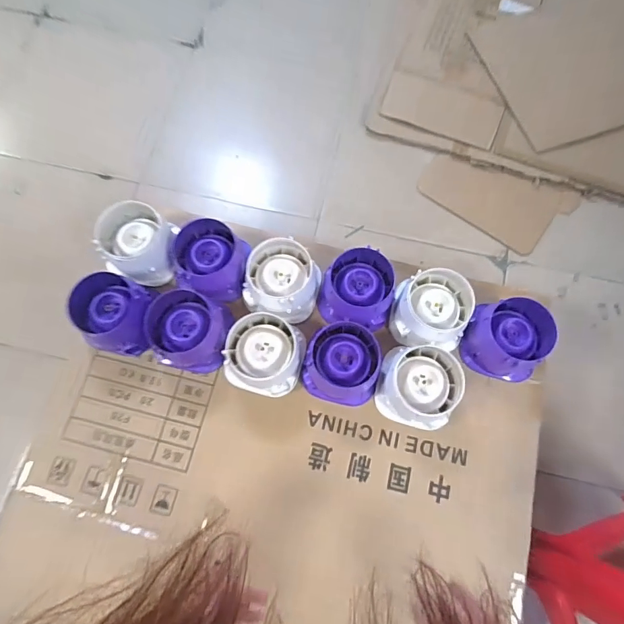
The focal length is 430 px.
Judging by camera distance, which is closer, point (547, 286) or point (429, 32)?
point (547, 286)

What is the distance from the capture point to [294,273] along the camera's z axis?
81.1 cm

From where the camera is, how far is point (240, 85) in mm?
1316

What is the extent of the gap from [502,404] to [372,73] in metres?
1.057

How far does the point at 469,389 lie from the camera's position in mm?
794

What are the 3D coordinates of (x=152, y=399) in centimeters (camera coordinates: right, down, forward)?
(-29.3, 16.2, 79.7)

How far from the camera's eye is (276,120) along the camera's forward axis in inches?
50.56

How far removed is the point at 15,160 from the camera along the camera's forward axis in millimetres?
1439

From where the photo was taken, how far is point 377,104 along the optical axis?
1289mm

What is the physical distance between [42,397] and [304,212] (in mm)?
809

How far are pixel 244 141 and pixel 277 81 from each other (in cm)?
24.0

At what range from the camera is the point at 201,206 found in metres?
1.212

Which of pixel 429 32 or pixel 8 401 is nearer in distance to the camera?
pixel 8 401

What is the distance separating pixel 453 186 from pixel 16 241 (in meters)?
1.501

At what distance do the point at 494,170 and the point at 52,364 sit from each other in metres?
1.277

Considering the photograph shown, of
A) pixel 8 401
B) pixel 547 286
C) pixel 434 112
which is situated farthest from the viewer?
pixel 434 112

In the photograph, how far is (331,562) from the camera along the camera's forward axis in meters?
0.710

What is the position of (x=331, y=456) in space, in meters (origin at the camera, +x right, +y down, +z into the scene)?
(0.035, 0.256, 0.767)

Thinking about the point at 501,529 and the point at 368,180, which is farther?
the point at 368,180

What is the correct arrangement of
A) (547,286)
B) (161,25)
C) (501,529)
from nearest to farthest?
(501,529)
(547,286)
(161,25)

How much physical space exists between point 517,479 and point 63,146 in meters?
1.687

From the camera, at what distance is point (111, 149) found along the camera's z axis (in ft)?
5.130

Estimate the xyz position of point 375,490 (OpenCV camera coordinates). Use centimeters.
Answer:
(10.9, 30.8, 75.0)
